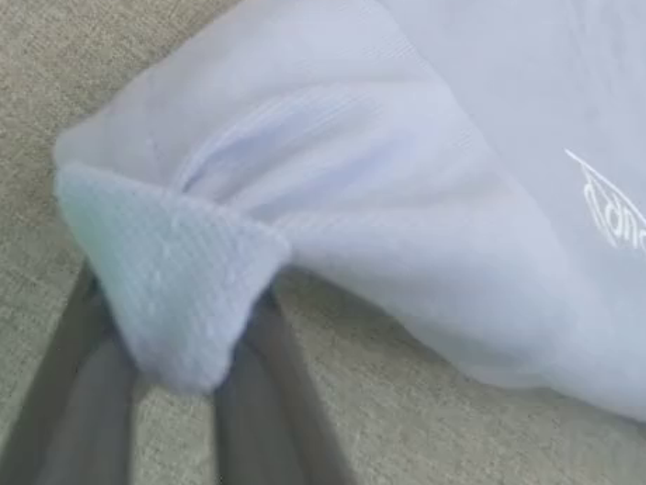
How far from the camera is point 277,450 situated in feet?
0.220

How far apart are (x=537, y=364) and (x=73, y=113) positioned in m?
0.125

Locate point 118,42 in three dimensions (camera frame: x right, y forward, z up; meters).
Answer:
(-0.047, 0.153, 0.047)

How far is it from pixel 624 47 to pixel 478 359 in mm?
210

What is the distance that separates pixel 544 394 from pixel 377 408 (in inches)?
2.68

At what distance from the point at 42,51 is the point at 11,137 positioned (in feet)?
0.073

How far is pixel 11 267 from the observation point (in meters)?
0.129

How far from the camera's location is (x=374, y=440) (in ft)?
0.597

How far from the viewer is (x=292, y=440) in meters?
0.067

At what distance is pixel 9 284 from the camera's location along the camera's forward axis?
0.419ft

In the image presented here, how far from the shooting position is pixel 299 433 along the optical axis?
68mm

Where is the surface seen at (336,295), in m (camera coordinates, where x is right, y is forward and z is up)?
(0.003, 0.185, -0.013)

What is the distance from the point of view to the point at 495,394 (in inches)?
8.44

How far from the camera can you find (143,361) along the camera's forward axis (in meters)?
0.073

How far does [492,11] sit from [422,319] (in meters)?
0.145

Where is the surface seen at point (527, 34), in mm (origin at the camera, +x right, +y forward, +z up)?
(76, 273, 79)

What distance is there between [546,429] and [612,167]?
101mm

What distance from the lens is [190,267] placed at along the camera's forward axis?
0.236ft
